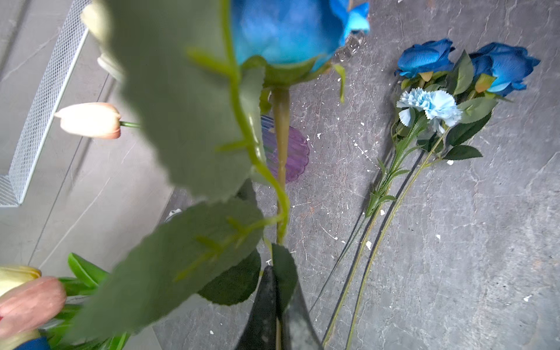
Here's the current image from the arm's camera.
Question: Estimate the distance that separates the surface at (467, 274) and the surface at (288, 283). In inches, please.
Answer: 11.9

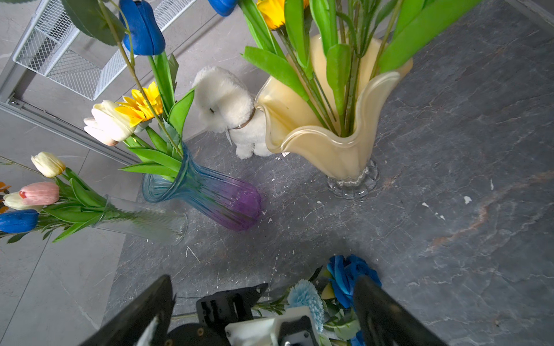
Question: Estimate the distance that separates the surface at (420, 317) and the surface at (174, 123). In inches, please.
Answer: 15.6

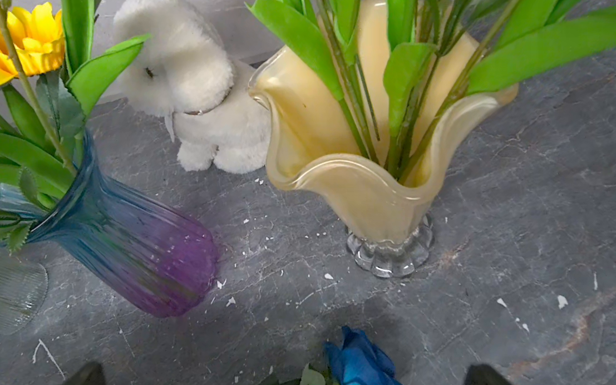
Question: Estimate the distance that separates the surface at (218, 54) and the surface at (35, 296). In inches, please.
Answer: 15.2

